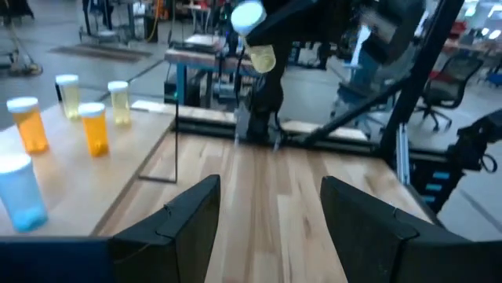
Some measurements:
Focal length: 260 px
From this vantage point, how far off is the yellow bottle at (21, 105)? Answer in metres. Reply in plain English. From the viewpoint of this photo, the yellow bottle at (21, 105) is 0.274 metres away.
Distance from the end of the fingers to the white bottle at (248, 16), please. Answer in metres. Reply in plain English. From the fingertips, the distance to the white bottle at (248, 16) comes to 0.168 metres.
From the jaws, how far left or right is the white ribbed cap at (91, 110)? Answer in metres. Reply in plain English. The sideways correction needed to align the end effector with the white ribbed cap at (91, 110) is 0.192 metres left.
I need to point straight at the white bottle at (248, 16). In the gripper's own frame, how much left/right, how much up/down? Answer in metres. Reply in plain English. Aligning the claw with the white bottle at (248, 16) in the end effector's frame takes 0.015 metres left and 0.084 metres up.
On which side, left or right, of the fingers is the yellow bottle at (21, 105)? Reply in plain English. For alignment with the yellow bottle at (21, 105), the direction of travel is left.
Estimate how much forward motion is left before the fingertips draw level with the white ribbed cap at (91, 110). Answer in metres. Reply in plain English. The gripper's remaining advance to be level with the white ribbed cap at (91, 110) is 0.182 metres.
